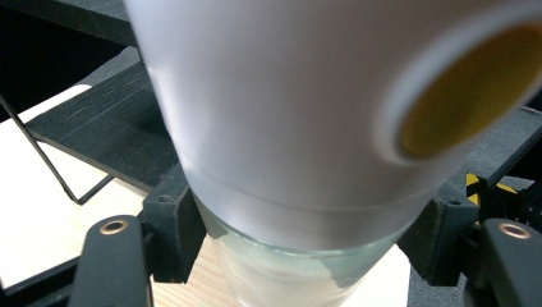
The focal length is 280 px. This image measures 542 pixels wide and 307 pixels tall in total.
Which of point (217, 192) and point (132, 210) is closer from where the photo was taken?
point (217, 192)

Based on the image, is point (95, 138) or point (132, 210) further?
point (132, 210)

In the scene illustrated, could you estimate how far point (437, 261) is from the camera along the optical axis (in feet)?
0.252

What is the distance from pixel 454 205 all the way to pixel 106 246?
86 millimetres

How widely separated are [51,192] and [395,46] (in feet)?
1.835

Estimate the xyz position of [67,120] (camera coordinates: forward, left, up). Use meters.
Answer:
(0.335, 0.247, 0.039)

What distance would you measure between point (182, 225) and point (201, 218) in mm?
13

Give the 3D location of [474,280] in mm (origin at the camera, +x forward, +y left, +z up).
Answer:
(68, -51, -32)

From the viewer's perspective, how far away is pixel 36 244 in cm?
38.4

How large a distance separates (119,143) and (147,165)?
0.164ft

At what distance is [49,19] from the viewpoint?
6.95 inches

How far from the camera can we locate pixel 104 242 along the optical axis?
6.1cm

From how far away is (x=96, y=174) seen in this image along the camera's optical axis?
477mm

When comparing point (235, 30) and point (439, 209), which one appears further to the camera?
point (439, 209)

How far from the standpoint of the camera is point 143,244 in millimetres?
63

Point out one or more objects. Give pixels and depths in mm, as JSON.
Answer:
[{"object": "white-capped jar", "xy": [294, 115], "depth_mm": 41}]

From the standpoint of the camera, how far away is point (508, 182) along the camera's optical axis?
145.3 cm

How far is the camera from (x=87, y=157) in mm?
298
